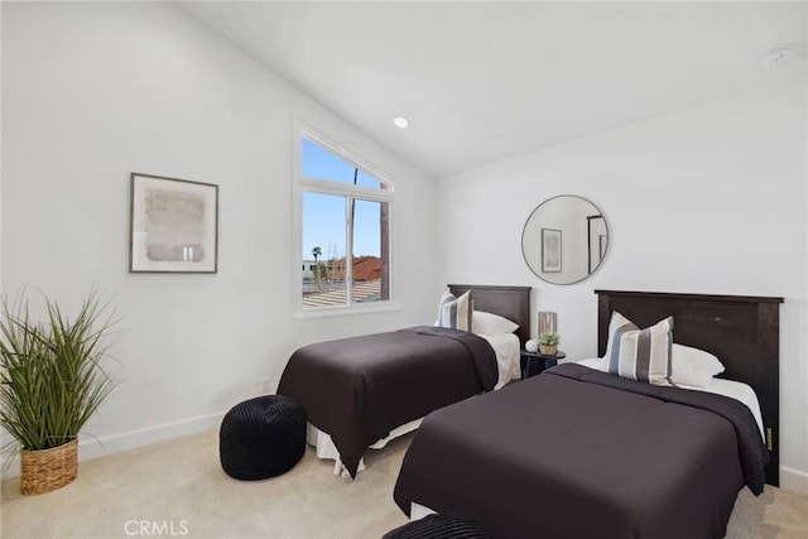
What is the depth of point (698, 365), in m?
2.392
